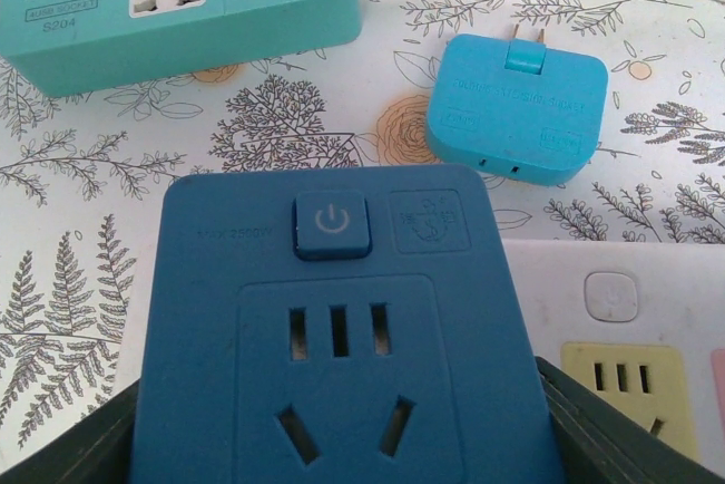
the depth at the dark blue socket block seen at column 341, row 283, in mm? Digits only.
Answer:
80
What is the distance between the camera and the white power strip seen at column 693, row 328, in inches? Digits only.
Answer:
5.5
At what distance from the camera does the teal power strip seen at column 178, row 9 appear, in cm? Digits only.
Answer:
20.0
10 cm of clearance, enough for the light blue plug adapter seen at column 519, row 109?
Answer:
Yes.
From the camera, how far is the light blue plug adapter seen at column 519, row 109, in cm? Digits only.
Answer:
18.5
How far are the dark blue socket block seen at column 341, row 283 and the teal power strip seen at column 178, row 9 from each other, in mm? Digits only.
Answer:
170
